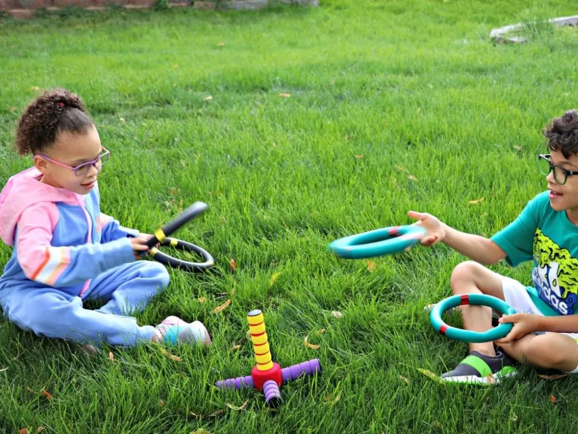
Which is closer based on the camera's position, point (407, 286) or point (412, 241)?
point (412, 241)

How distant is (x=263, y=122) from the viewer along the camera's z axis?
5988mm

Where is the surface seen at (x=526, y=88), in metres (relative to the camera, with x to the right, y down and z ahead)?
(2.78, -1.50, 6.98)

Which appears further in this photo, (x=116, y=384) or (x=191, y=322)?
(x=191, y=322)

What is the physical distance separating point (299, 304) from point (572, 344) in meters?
1.36

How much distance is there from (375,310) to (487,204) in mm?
1506

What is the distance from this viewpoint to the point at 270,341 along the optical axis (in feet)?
9.76

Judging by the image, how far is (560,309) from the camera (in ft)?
9.34

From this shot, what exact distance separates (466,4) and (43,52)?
9.41 metres

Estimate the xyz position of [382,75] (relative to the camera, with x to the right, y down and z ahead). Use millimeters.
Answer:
(1225, -1844, 7801)

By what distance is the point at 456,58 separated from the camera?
862cm

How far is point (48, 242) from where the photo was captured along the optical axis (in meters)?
2.84

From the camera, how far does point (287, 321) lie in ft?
10.3

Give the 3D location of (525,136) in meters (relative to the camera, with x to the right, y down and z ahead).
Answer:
(2.16, -0.73, 5.45)

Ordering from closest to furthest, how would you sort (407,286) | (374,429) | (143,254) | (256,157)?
(374,429) → (143,254) → (407,286) → (256,157)

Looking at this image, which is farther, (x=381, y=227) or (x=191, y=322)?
(x=381, y=227)

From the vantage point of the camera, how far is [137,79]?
7643 millimetres

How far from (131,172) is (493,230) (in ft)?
9.44

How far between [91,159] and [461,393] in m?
2.03

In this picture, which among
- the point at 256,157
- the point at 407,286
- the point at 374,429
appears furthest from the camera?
the point at 256,157

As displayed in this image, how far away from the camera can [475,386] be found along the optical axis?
8.63 ft

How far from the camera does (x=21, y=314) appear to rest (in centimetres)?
298

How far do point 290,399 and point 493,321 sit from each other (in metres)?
1.29
